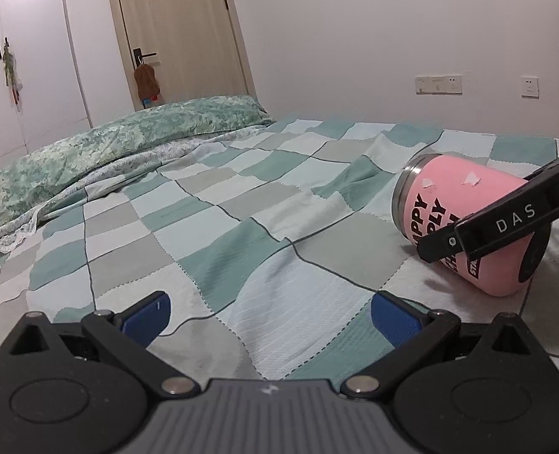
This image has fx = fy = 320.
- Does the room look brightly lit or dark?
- The room looks brightly lit.
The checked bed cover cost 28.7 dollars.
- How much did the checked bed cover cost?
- The checked bed cover cost 28.7 dollars.
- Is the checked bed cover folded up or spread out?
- Spread out
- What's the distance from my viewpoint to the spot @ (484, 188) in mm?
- The depth is 171 mm.
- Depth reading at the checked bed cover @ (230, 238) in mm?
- Close to 342 mm.
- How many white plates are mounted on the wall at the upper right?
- There are two white plates on the wall.
